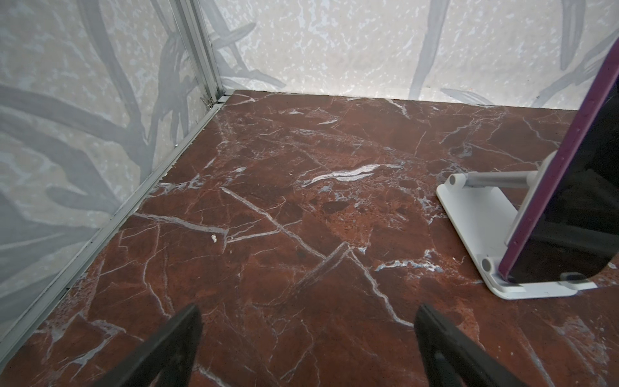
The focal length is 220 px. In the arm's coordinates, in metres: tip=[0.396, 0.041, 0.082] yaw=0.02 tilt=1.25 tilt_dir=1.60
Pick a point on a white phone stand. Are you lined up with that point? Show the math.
White phone stand: at (482, 214)
Spot straight below the gripper: (310, 355)
Offset right in the picture ~ 0.164 m
Offset up in the picture ~ 0.098 m
Picture right, in the arm's axes = (cos(yaw), sin(yaw)) = (cos(0.02), sin(0.02)) = (1.000, 0.020)
Picture up, in the arm's axes = (-sin(yaw), cos(yaw)) = (-0.020, 1.000)
Move = offset right * picture right + offset up * picture up = 0.164 * (1.000, 0.020) + 0.098 * (-0.020, 1.000) = (0.162, 0.101) m
Target = tip + move = (0.396, 0.041) + (0.162, 0.101) = (0.558, 0.142) m
Length of the move = sqrt(0.162**2 + 0.101**2) = 0.191 m
Lined up (within 0.02 m)? 0.191 >= 0.02, so no
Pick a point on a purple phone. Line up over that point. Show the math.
Purple phone: at (564, 242)
Spot straight below the gripper: (310, 355)
Offset right in the picture ~ 0.166 m
Offset up in the picture ~ 0.045 m
Picture right, in the arm's axes = (cos(yaw), sin(yaw)) = (cos(0.02), sin(0.02)) = (1.000, 0.020)
Picture up, in the arm's axes = (-sin(yaw), cos(yaw)) = (-0.020, 1.000)
Move = offset right * picture right + offset up * picture up = 0.166 * (1.000, 0.020) + 0.045 * (-0.020, 1.000) = (0.165, 0.048) m
Target = tip + move = (0.396, 0.041) + (0.165, 0.048) = (0.561, 0.089) m
Length of the move = sqrt(0.165**2 + 0.048**2) = 0.172 m
Lined up to begin with (within 0.02 m)? 0.172 >= 0.02, so no
